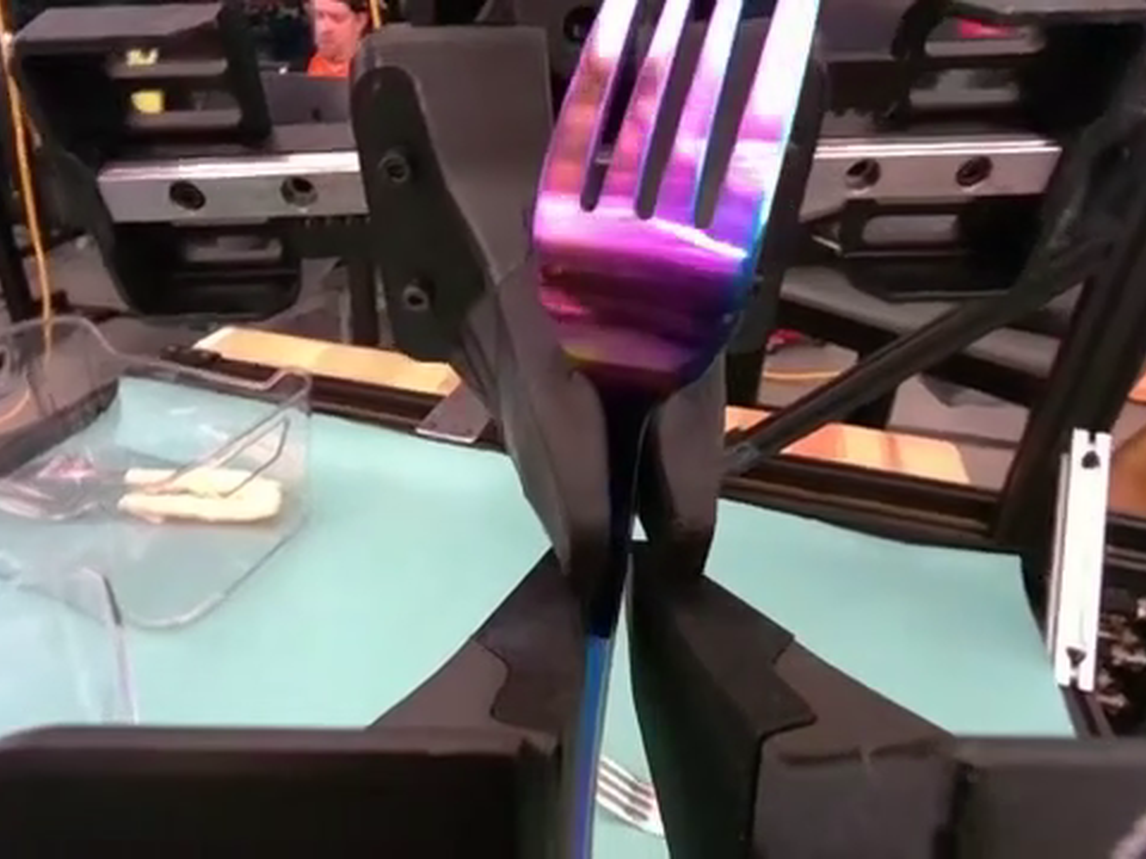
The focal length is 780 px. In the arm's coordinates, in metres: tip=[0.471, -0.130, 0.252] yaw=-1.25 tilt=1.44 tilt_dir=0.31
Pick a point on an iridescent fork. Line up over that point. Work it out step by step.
Iridescent fork: at (679, 239)
Where the gripper would land: (600, 572)
Error right in the picture ≈ 0.002 m
Error up in the picture ≈ -0.006 m (as if seen from straight overhead; perspective puts the point's pixel above the landing spot)
Picture right, in the arm's axes = (cos(yaw), sin(yaw)) = (cos(-1.25), sin(-1.25)) = (0.315, -0.949)
Picture up, in the arm's axes = (-sin(yaw), cos(yaw)) = (0.949, 0.315)
Move = error right × picture right + error up × picture up = 0.002 × (0.315, -0.949) + (-0.006) × (0.949, 0.315) = (-0.005, -0.004) m
Goal = tip + move = (0.471, -0.130) + (-0.005, -0.004) = (0.466, -0.134) m
Distance to move = √((-0.005)² + (-0.004)²) = 0.006 m
Lined up before moving (within 0.02 m)? 0.006 < 0.02, so yes
